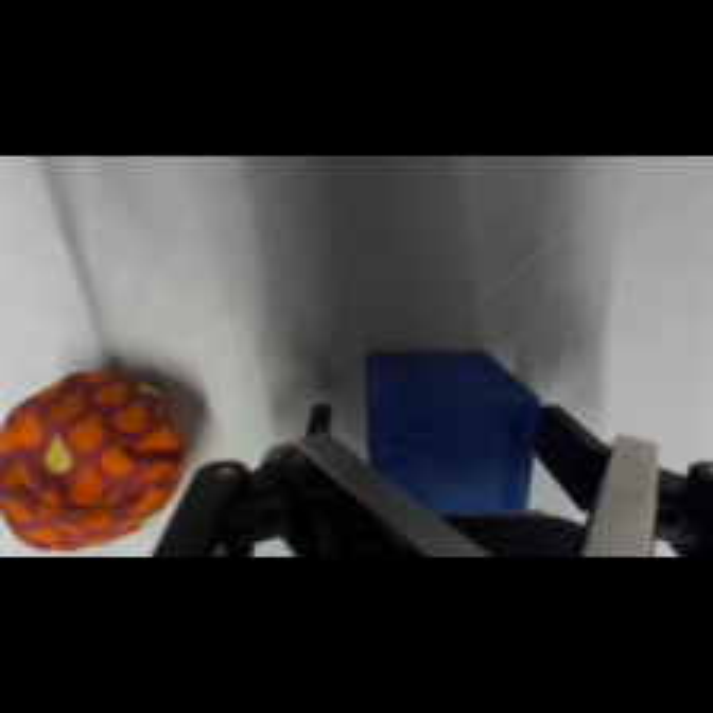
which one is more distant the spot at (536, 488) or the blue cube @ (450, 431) the spot at (536, 488)
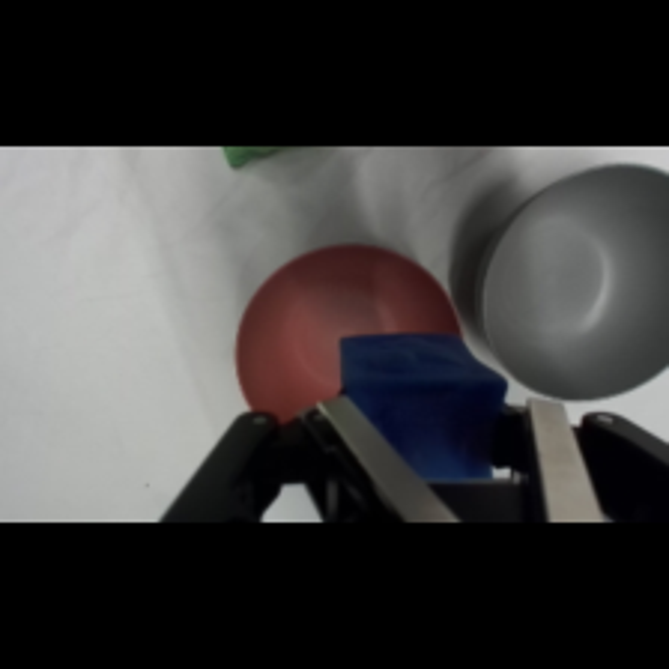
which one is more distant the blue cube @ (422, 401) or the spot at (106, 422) the spot at (106, 422)
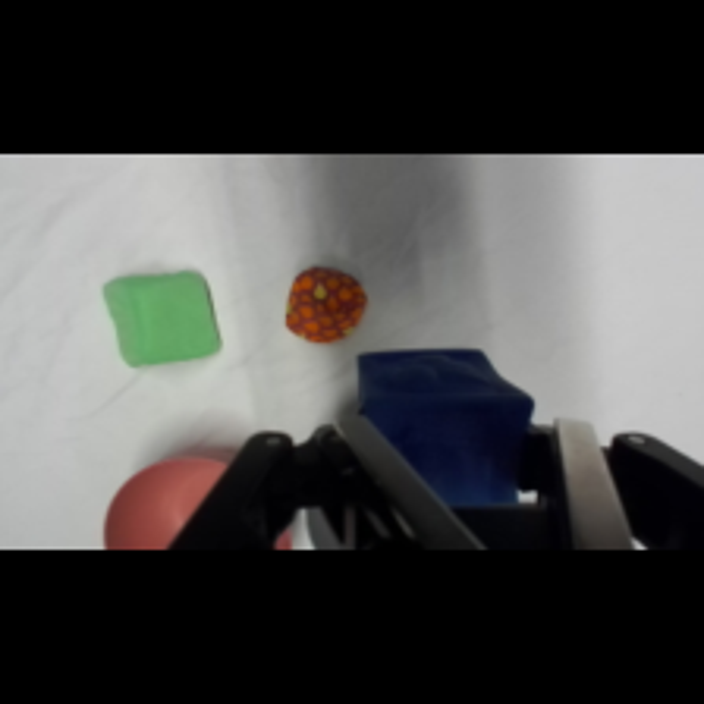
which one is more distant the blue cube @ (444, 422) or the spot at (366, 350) the spot at (366, 350)
